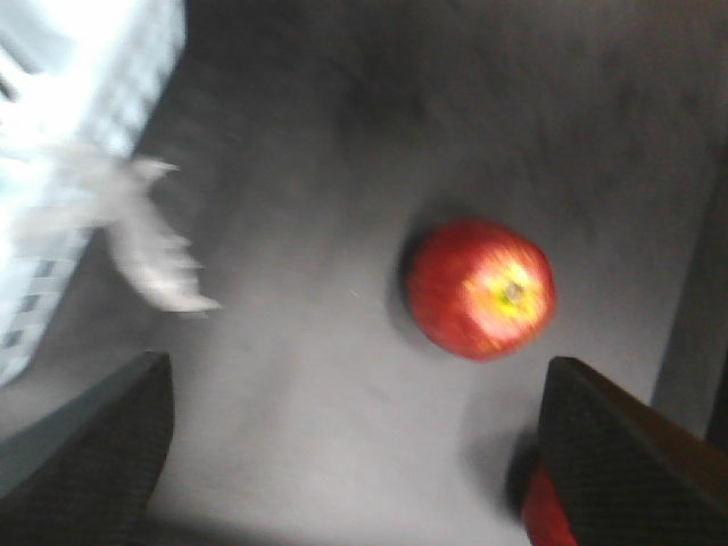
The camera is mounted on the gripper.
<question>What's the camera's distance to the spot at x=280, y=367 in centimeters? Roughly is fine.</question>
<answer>33 centimetres</answer>
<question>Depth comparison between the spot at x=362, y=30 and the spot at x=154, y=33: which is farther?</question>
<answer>the spot at x=362, y=30</answer>
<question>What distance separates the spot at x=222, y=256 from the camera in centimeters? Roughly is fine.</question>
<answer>33 centimetres</answer>
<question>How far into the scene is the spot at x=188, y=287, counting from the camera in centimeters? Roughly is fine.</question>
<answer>21 centimetres</answer>
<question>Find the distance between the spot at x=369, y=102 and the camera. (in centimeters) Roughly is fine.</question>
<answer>36 centimetres</answer>
